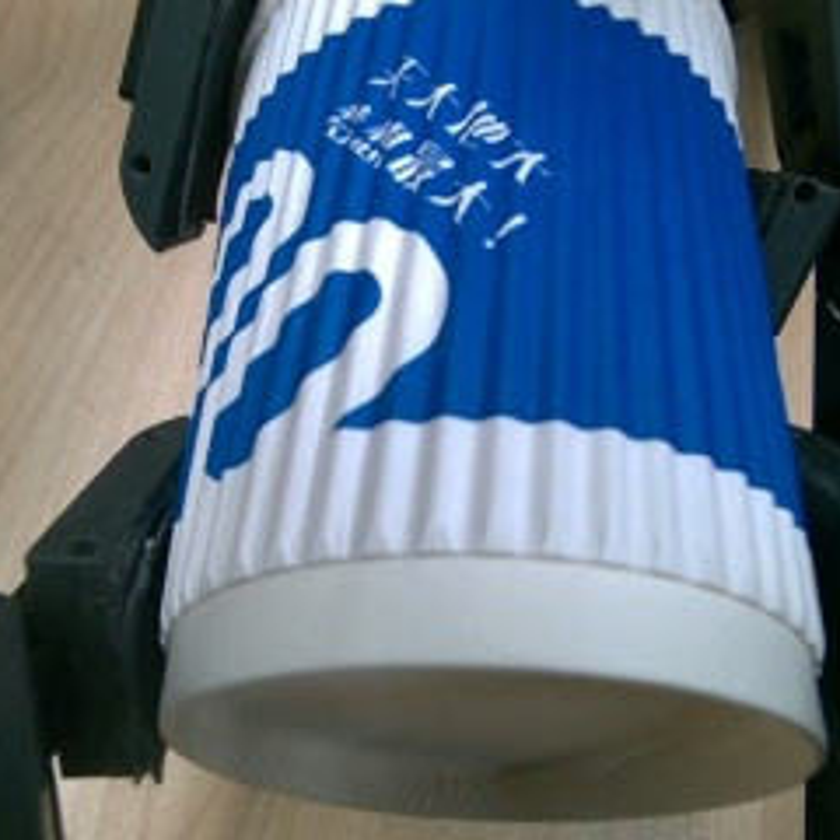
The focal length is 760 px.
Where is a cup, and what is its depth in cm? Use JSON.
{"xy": [488, 351], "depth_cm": 5.6}
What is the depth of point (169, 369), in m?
0.176
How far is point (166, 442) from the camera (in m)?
0.088
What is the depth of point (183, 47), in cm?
9.7
